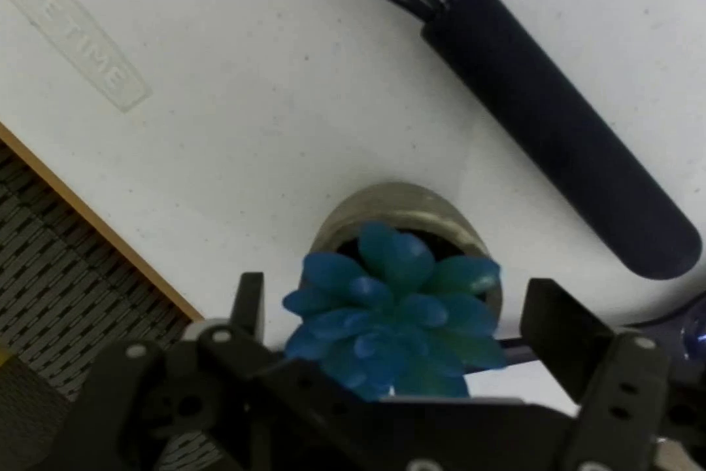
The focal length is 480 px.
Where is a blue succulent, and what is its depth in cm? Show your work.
Pixel: (398, 324)
Endpoints: (294, 313), (487, 307)
Size in the image = √((487 - 294)² + (313 - 307)²) = 193 px
Physical size ≈ 5.5 cm
Distance from the camera = focal length · physical size / size in the image = 480 · 5.5 / 193 = 13.7 cm
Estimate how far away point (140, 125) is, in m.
0.19
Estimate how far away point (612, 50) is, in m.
0.16
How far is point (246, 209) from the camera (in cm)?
20.1
